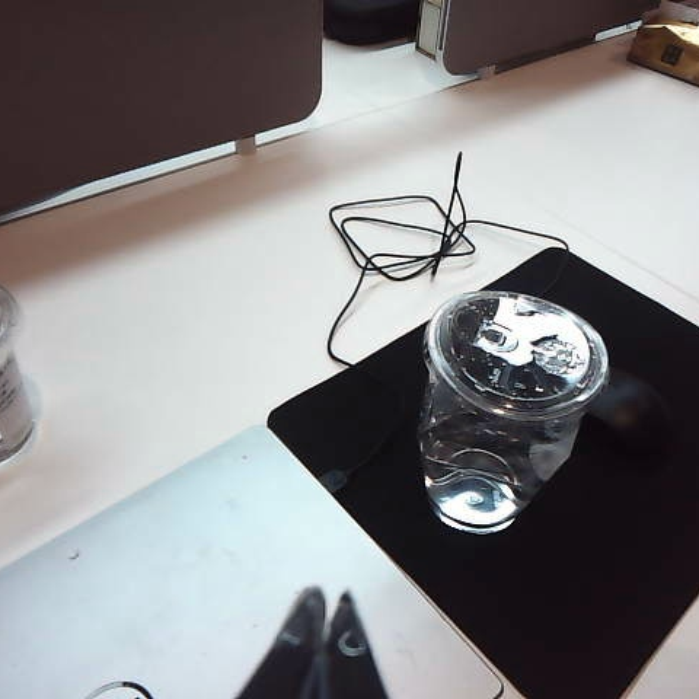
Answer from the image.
width of the cup near column 516, row 363 in scene	86 millimeters
the cup near column 516, row 363 distance from lens	345 millimeters
